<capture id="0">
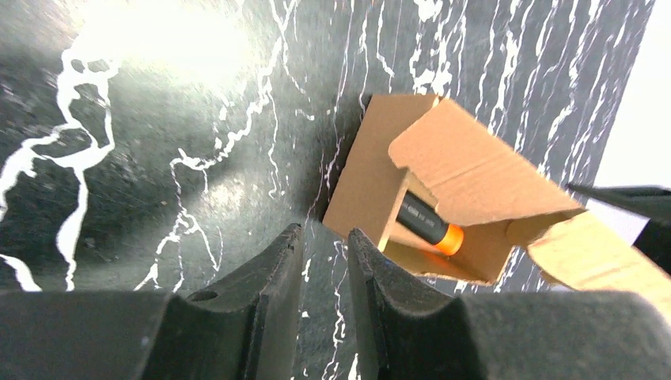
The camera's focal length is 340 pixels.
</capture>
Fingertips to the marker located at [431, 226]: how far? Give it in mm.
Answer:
Estimated at 133 mm.
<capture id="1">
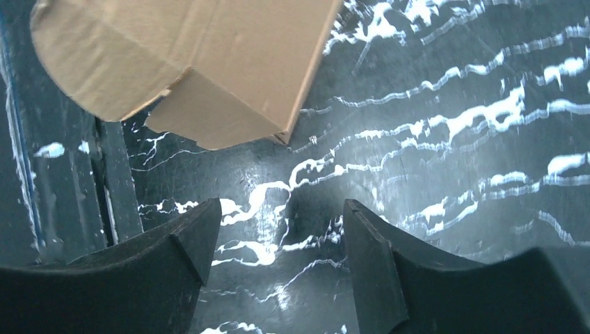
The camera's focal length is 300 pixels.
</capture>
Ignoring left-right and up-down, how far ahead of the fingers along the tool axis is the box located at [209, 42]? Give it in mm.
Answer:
Estimated 36 mm.
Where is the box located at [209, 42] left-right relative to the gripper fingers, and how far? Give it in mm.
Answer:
Something like 27 mm left.
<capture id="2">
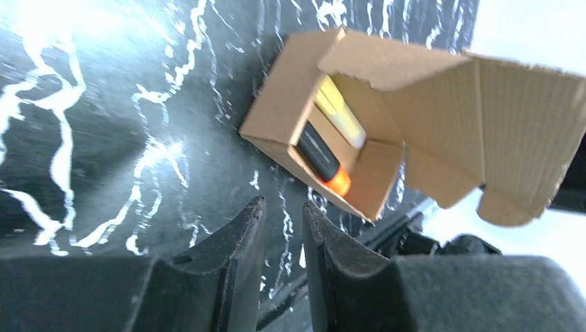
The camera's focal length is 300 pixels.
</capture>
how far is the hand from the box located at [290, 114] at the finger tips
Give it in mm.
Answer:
I'd put it at 72 mm.
